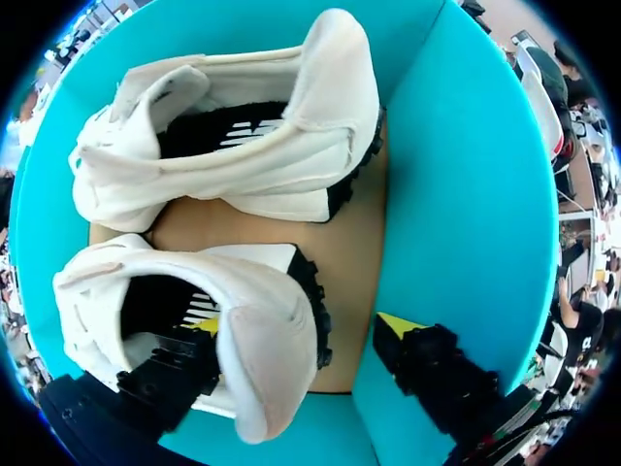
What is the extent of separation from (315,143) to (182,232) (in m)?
0.150

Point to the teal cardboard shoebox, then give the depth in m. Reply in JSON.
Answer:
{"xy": [456, 193], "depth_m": 0.070}

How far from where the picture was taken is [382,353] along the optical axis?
85 millimetres

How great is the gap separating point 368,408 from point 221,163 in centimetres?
18.2

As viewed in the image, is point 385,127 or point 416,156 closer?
point 416,156

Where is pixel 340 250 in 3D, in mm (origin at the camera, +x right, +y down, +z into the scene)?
(25, 10, 160)

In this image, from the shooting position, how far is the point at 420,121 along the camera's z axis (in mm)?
99

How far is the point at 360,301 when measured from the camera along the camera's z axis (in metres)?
0.160

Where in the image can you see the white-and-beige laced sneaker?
(267, 339)

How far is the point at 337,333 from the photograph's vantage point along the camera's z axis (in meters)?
0.159

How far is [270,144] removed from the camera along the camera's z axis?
2.56 inches

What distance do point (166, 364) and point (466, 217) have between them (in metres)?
0.125

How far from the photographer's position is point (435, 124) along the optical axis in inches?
3.30

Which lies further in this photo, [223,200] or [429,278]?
[223,200]

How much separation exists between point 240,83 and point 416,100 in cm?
11.3

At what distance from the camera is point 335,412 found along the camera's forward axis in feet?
0.416

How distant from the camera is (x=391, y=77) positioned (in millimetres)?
117

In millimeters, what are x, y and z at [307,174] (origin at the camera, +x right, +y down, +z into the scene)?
(-1, -29, 89)

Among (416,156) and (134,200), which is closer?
(134,200)
